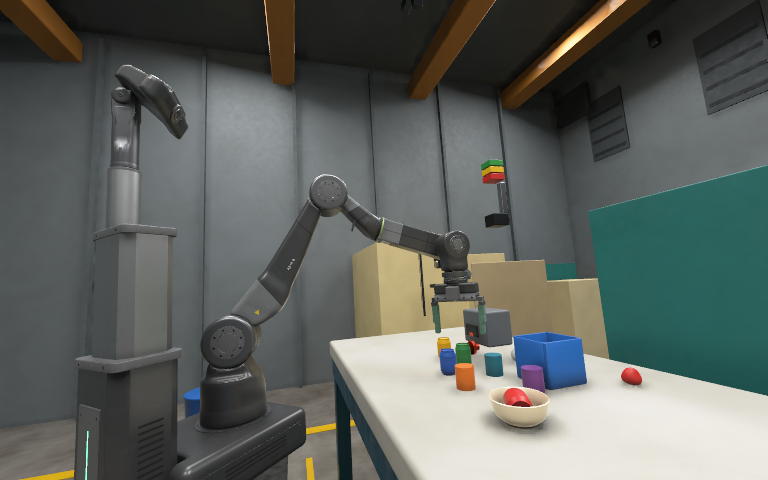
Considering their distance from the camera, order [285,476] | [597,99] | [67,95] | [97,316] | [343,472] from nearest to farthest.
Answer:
[97,316] → [343,472] → [285,476] → [67,95] → [597,99]

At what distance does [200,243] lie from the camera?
3440mm

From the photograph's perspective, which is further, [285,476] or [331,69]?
[331,69]

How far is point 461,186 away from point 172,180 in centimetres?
356.5

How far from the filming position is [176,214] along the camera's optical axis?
136.99 inches

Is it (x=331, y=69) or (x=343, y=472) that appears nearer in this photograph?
(x=343, y=472)

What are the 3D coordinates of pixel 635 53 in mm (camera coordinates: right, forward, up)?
(3117, 3954, 2311)

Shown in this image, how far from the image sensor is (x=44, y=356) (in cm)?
301.0

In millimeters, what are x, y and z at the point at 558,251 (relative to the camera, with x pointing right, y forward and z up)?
(2625, 4799, -173)

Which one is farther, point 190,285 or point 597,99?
point 597,99

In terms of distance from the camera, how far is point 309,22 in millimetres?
3540

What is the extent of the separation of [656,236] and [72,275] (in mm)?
4528

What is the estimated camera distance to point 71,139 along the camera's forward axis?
3314mm

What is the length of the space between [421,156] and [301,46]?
79.06 inches

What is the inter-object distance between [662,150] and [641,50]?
129.1 cm

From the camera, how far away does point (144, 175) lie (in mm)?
3449

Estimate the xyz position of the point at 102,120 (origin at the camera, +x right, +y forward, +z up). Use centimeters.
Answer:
(-301.3, 341.5, 127.9)

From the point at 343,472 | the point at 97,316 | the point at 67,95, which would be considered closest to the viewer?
the point at 97,316

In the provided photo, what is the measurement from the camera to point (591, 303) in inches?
131.43

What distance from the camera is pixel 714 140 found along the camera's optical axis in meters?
3.235

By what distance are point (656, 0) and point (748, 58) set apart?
1.167m

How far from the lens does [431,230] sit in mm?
4280

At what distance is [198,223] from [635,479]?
12.915 ft
